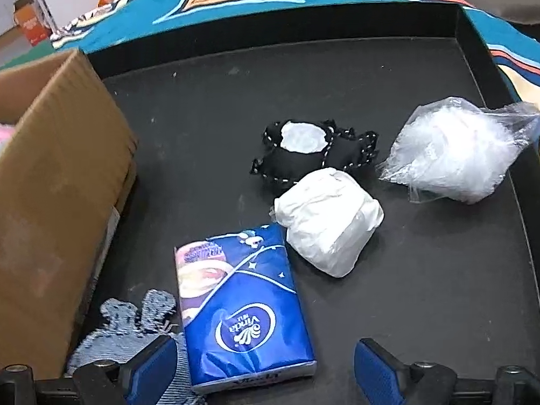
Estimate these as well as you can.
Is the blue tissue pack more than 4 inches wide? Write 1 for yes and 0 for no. 0
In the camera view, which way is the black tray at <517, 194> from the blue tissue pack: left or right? Right.
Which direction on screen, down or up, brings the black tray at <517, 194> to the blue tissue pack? Down.
